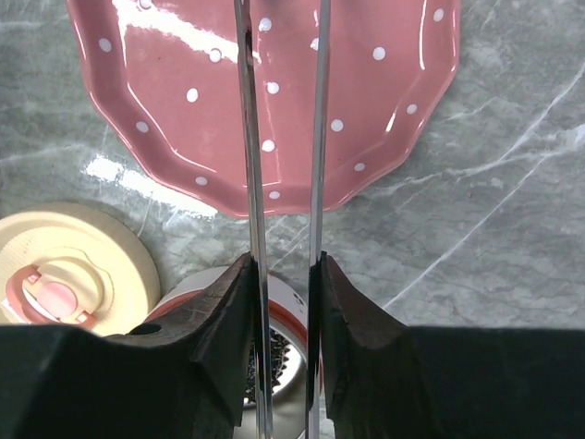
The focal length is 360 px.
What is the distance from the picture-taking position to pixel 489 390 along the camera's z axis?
0.098 feet

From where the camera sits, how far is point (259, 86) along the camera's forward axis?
200mm

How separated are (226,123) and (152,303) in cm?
12.5

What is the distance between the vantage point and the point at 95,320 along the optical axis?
0.784 ft

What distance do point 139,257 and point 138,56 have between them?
0.118 m

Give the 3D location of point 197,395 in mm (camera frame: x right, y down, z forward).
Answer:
(-16, 30, 62)

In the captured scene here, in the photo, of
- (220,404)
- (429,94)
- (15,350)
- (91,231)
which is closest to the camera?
(15,350)

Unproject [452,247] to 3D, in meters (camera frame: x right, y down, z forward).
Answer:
(0.105, 0.018, 0.236)

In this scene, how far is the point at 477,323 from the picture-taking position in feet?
0.824

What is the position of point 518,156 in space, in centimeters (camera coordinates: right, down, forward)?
(13.9, -3.8, 21.8)

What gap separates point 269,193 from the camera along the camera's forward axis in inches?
8.45

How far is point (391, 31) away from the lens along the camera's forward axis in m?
0.191

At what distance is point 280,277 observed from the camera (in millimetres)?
244

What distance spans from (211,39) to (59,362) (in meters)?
0.197

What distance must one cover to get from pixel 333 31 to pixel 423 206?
0.381 ft

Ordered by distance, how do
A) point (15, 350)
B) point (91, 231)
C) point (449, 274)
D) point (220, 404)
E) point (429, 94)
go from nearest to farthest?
point (15, 350), point (220, 404), point (429, 94), point (91, 231), point (449, 274)

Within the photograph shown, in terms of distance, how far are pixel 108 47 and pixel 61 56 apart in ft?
0.125

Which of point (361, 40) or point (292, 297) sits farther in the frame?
point (292, 297)

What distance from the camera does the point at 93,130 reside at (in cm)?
22.0

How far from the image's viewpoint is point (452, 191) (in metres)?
0.225

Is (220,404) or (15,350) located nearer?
(15,350)
